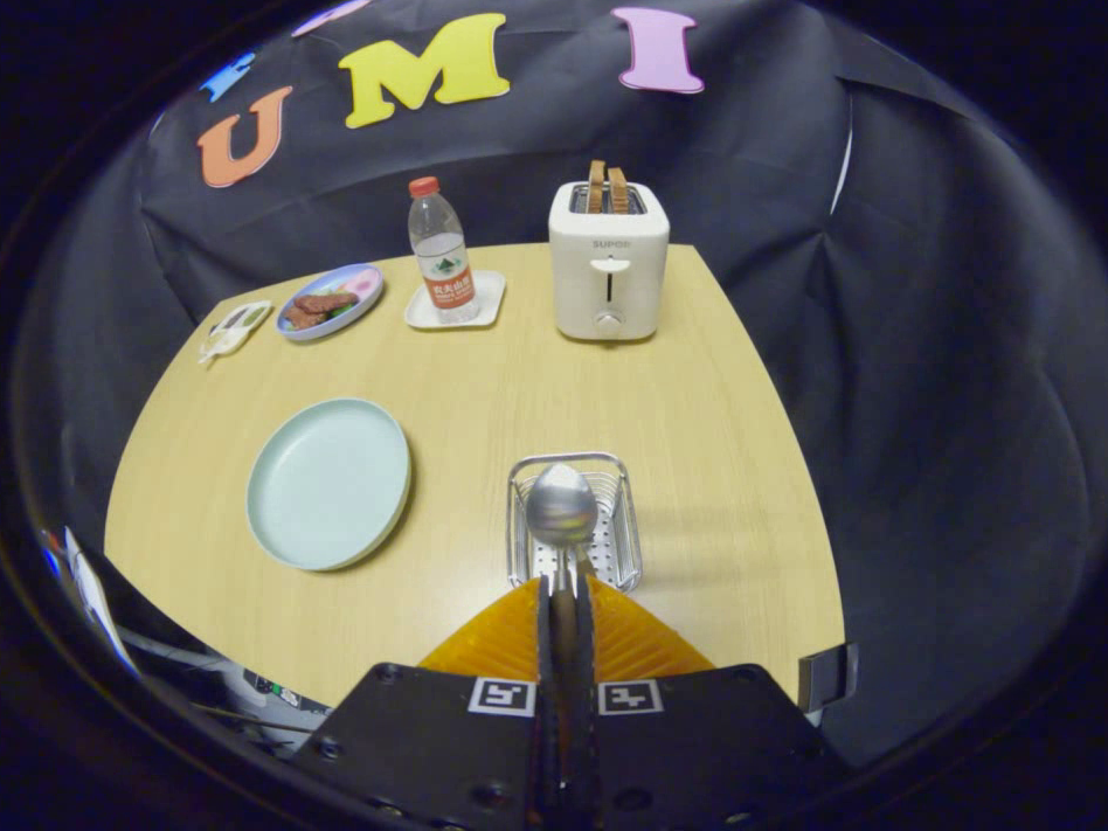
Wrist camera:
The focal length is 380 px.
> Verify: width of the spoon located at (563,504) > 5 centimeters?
No.
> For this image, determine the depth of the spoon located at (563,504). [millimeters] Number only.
174
